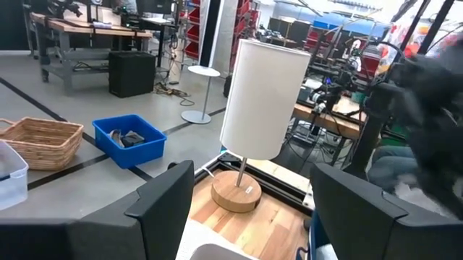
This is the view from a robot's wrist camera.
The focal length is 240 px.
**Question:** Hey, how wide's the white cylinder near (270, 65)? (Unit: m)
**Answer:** About 0.141 meters.

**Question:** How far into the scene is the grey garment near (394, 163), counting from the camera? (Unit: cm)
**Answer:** About 32.7 centimeters.

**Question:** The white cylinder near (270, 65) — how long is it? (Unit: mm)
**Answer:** About 247 millimeters.

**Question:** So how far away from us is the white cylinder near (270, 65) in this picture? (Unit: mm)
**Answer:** About 450 millimeters.

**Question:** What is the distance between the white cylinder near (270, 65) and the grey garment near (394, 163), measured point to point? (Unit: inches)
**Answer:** About 10.3 inches.

